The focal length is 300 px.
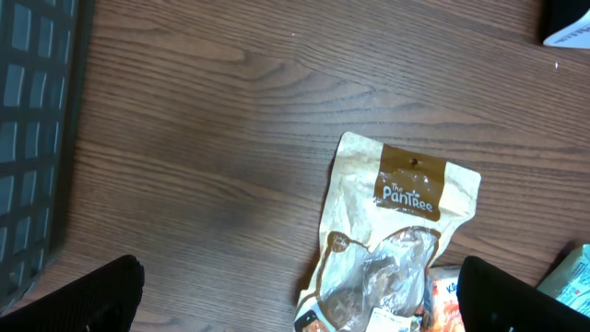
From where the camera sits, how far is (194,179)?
0.976 ft

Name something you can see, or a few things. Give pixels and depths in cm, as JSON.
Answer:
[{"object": "beige snack pouch", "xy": [392, 230], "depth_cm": 29.0}]

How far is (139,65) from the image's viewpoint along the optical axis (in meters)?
0.281

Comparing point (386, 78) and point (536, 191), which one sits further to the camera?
point (536, 191)

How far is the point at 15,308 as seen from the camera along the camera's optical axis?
11.93 inches

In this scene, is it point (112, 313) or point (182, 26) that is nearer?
point (112, 313)

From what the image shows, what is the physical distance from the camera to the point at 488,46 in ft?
0.978

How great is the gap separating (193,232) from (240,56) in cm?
18.1

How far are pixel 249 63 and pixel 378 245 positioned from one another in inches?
8.55

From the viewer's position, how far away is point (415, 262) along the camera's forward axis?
301mm

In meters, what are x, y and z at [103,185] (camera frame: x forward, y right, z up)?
(0.292, -0.190, -0.018)

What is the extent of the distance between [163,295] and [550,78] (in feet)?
1.514

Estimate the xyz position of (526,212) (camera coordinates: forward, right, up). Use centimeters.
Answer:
(32.4, 25.1, -4.9)

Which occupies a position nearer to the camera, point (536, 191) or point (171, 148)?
point (171, 148)

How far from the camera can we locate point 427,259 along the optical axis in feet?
1.001

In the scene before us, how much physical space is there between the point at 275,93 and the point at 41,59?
179mm

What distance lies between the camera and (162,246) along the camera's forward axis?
0.304 metres

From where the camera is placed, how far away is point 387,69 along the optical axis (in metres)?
0.295
